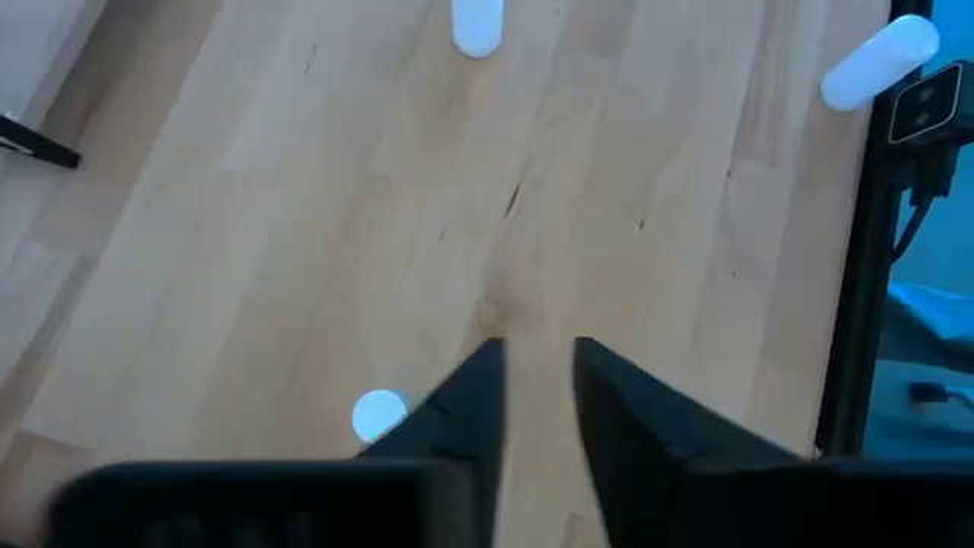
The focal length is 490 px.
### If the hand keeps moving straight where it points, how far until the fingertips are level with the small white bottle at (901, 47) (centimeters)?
about 23.7 centimeters

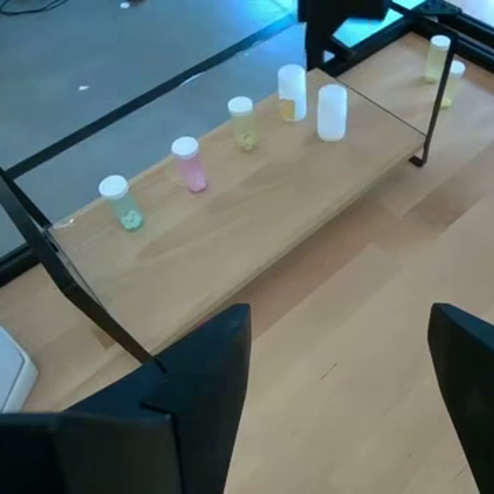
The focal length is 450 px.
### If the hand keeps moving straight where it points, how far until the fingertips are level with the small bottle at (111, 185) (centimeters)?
about 33.0 centimeters

